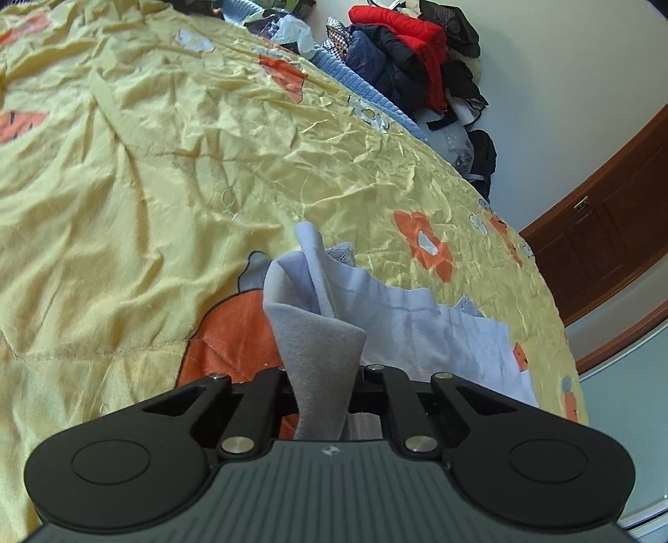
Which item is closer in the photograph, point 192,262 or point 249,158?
point 192,262

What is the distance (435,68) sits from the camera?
3.846 ft

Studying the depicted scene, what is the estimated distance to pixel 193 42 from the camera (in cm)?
29.1

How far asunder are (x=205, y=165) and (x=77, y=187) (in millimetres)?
92

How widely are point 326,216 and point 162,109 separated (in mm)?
161

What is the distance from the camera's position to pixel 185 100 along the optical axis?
21.7 cm

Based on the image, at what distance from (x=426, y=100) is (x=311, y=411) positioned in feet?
5.332

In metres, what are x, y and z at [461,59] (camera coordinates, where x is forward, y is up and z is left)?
(1.284, 1.188, -0.720)

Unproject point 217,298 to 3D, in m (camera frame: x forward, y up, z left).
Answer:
(0.151, -0.011, 0.057)

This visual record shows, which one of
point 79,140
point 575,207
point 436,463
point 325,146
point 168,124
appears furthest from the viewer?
point 575,207

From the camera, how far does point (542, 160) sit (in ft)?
5.253

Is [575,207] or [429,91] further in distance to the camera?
[575,207]

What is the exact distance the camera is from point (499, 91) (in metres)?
1.524

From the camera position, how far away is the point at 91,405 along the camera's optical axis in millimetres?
90

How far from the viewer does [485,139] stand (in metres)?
1.668

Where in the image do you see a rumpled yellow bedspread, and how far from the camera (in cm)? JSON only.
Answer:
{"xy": [158, 175], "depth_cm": 16.5}

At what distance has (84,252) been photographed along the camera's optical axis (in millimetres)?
116

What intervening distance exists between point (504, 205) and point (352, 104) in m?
1.809

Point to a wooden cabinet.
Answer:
[604,234]
